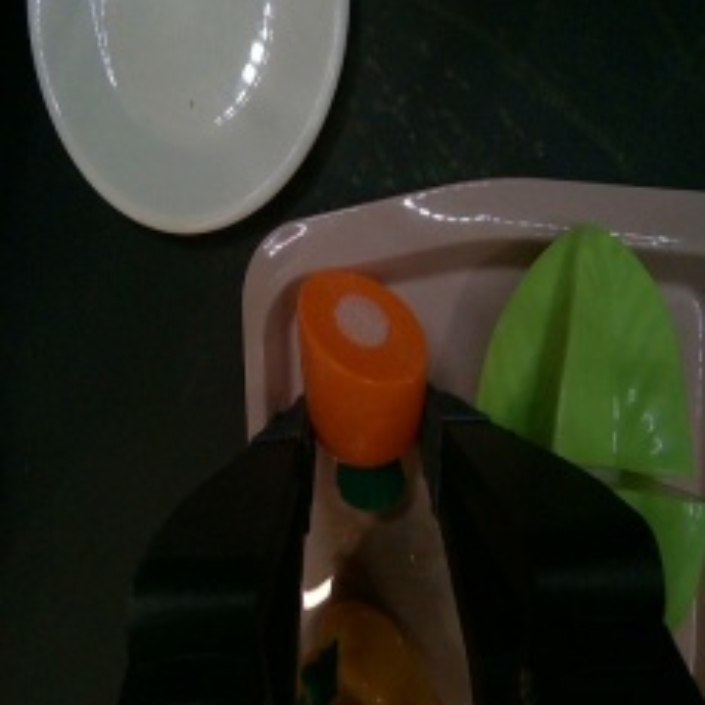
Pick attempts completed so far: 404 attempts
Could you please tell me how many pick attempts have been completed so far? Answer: So far, 404 attempts have been completed.
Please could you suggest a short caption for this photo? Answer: Robot gripper over a tray of toy food
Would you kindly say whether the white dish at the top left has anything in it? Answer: It looks empty
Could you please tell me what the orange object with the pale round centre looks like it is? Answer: It looks like a piece of a toy carrot.
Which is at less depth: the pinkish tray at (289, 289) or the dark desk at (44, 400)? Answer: pinkish tray
